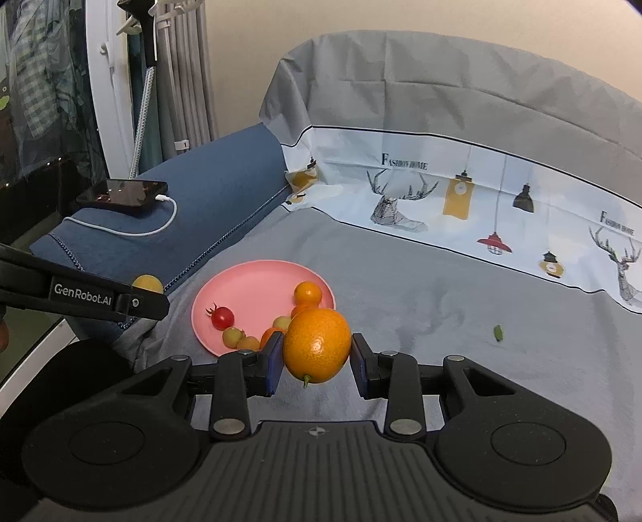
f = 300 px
1 in: is the spot at (292,467) farther than that from the camera? Answer yes or no.
Answer: Yes
I wonder if the spot at (428,487) is further away from the camera than the spot at (365,56). Answer yes or no.
Answer: No
Check whether the distance from the camera to the spot at (181,253) is below 40 in. Answer yes or no.
Answer: Yes
How far away does the spot at (352,167) sit from the point where this was shot? A rough figure will do. Use a full sentence.
Answer: The camera sees the spot at (352,167) at a depth of 28 in.
what's the real distance the spot at (365,56) to the spot at (181,253)
A rough figure will do. Use a full sentence.
Answer: From the spot at (365,56) to the spot at (181,253) it is 24 in.
